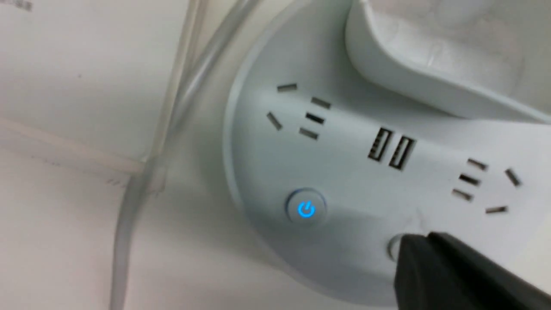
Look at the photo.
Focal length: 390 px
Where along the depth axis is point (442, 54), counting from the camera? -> 14.7 centimetres
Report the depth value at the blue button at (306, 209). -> 15.5 centimetres
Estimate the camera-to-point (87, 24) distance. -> 14.6 centimetres
